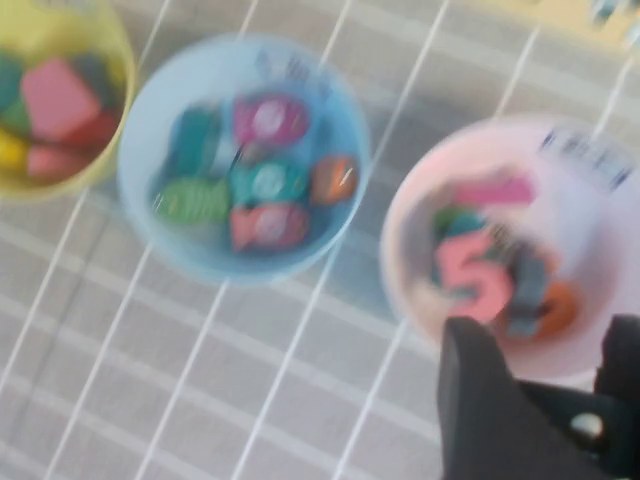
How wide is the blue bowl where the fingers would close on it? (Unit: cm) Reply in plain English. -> The blue bowl is approximately 12.0 cm in width.
